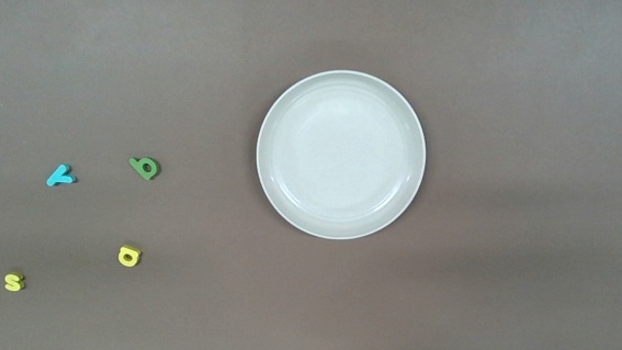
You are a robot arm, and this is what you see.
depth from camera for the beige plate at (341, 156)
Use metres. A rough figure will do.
Close to 0.52 metres.

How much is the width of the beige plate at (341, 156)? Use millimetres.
Best guess: 199 millimetres.

